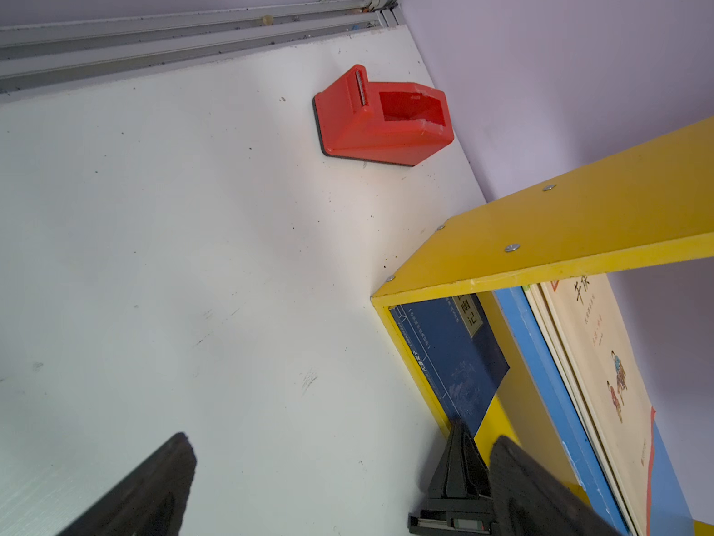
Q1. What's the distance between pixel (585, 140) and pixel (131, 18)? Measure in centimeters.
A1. Roughly 54.2 centimetres

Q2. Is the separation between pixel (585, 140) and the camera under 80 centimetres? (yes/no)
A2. Yes

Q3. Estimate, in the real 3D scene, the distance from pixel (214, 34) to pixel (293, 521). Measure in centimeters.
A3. Roughly 41.1 centimetres

